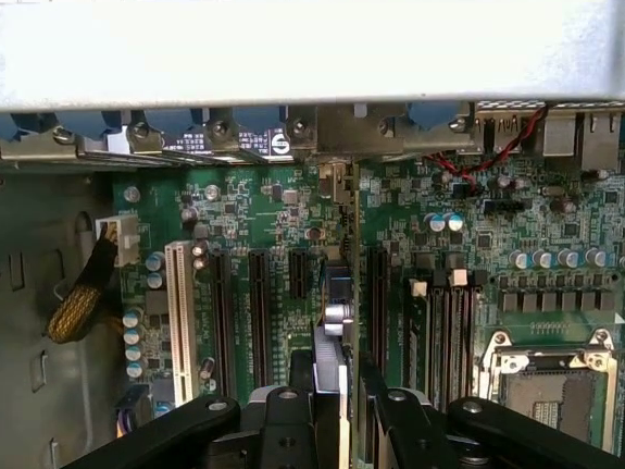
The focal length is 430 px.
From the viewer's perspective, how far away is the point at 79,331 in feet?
0.53

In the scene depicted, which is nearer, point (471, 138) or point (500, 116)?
point (471, 138)

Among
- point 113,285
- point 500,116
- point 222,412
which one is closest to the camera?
point 222,412

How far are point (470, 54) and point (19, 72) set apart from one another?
7.1 centimetres

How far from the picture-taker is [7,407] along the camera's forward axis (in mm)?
148

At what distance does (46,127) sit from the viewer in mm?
105

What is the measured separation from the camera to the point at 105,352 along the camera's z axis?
0.22 m

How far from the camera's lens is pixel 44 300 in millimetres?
171

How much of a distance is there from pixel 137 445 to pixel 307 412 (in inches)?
1.42

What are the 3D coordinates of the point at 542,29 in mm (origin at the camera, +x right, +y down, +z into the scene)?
(36, -32, 68)

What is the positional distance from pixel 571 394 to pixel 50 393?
0.852 ft

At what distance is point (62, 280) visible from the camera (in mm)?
184

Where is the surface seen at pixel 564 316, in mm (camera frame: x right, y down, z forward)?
(136, 44, 232)

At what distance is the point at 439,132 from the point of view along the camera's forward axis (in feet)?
0.36

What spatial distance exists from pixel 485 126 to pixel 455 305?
0.298ft

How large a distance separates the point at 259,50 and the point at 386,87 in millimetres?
21

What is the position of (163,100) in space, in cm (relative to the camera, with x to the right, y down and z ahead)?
(-2.4, -2.1, 6.7)

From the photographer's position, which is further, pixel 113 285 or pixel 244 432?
pixel 113 285

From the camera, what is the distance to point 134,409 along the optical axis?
210mm

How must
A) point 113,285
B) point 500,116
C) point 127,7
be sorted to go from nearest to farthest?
point 127,7
point 500,116
point 113,285

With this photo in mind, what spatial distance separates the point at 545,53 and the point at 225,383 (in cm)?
21.1

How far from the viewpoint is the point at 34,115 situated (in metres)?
0.10

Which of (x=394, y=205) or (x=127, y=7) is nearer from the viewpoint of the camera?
(x=127, y=7)
